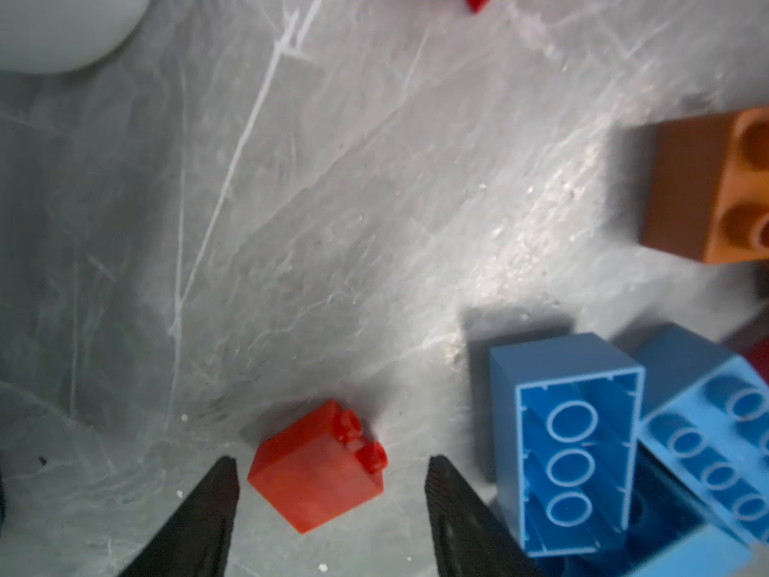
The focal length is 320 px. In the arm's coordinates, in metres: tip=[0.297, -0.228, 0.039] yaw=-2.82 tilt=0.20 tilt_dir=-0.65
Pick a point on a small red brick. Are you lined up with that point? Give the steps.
Small red brick: pixel (316, 480)
Spot straight below the gripper: (338, 443)
Gap right in the picture ≈ -0.007 m
Gap up in the picture ≈ -0.015 m
Picture right, in the arm's axes = (cos(yaw), sin(yaw)) = (cos(-2.82), sin(-2.82)) = (-0.949, -0.316)
Picture up, in the arm's axes = (-sin(yaw), cos(yaw)) = (0.316, -0.949)
Move = gap right × picture right + gap up × picture up = -0.007 × (-0.949, -0.316) + (-0.015) × (0.316, -0.949) = (0.002, 0.016) m
Target = tip + move = (0.297, -0.228) + (0.002, 0.016) = (0.299, -0.212) m
Length of the move = √(0.002² + 0.016²) = 0.016 m
Lined up (within 0.02 m)? 0.016 < 0.02, so yes
